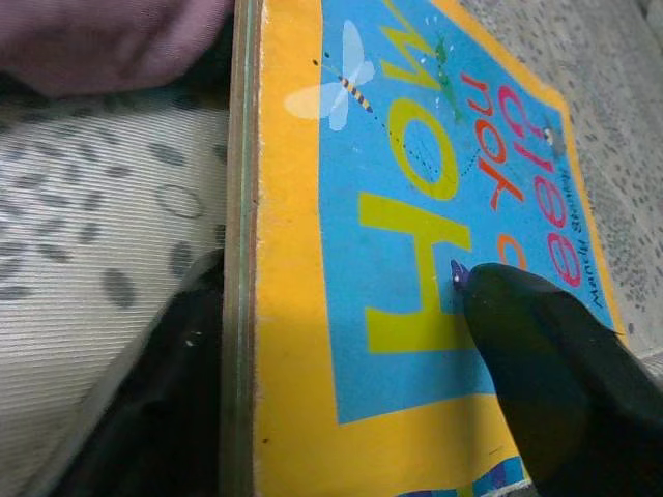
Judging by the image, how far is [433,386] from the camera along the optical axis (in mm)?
95

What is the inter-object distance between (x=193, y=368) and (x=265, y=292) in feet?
0.054

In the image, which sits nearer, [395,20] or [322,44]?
[322,44]

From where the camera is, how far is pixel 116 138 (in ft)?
0.324

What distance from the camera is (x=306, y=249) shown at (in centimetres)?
8.1

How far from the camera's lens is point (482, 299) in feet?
0.310

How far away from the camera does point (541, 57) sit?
25.9cm

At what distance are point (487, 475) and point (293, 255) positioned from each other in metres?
0.071

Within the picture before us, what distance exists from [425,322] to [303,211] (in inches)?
1.58

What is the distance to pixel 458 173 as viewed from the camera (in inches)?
5.12

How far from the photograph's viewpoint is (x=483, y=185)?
0.454 feet

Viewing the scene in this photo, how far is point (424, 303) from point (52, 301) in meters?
0.078

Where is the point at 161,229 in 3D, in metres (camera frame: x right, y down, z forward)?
(-0.040, -0.004, 0.098)

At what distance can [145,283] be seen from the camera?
3.66 inches

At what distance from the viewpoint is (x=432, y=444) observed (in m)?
0.090

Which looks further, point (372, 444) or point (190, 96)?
point (190, 96)

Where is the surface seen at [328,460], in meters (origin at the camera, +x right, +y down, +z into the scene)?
(-0.001, 0.036, 0.072)

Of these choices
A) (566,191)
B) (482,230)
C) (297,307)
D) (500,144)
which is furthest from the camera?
(566,191)

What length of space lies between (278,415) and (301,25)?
0.279ft

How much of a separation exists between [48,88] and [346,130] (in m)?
0.063

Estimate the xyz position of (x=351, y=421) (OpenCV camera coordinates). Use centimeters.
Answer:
(0.3, 3.2, 7.8)

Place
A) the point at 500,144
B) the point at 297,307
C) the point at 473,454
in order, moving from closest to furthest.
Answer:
the point at 297,307
the point at 473,454
the point at 500,144

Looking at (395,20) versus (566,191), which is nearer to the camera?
(395,20)
